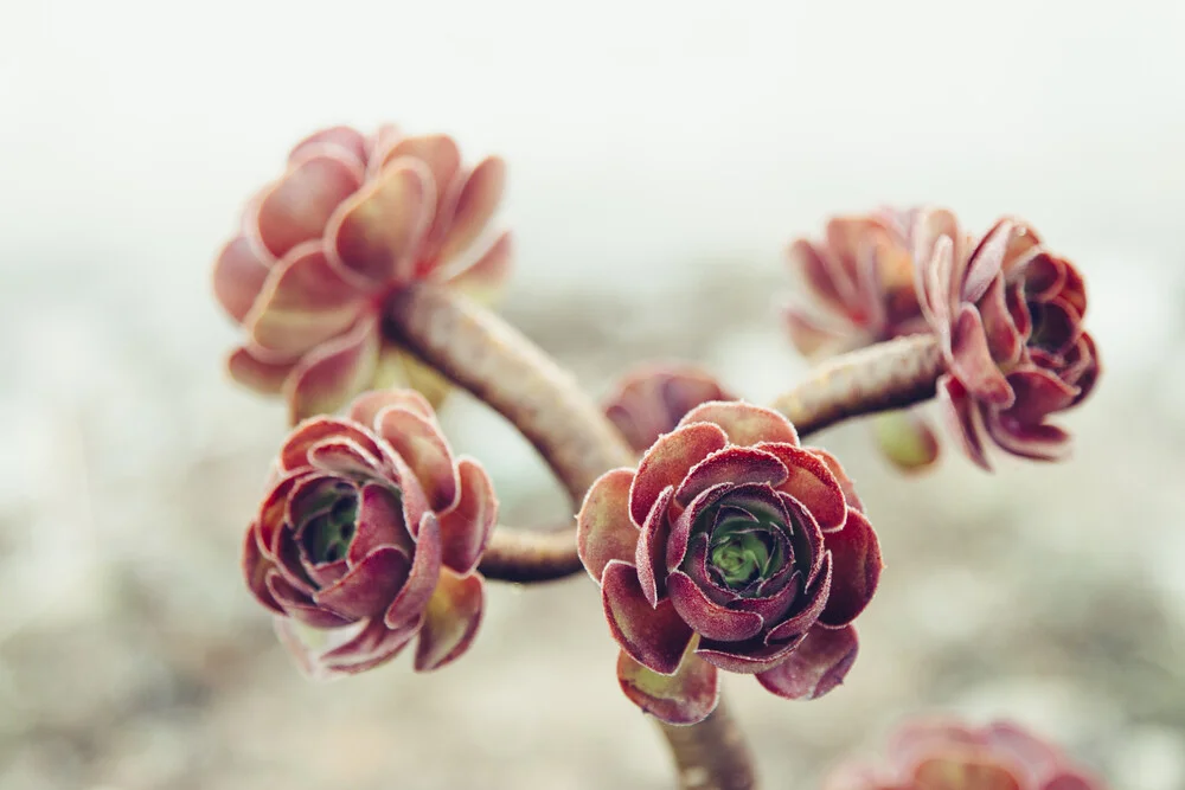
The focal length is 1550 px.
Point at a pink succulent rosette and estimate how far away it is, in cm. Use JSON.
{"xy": [729, 560], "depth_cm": 38.1}
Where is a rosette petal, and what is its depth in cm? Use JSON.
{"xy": [384, 224], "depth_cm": 46.5}
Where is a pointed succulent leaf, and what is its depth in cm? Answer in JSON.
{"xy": [642, 621], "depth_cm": 37.3}
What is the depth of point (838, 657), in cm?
38.2
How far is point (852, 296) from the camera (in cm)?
51.1
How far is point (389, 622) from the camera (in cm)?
39.9
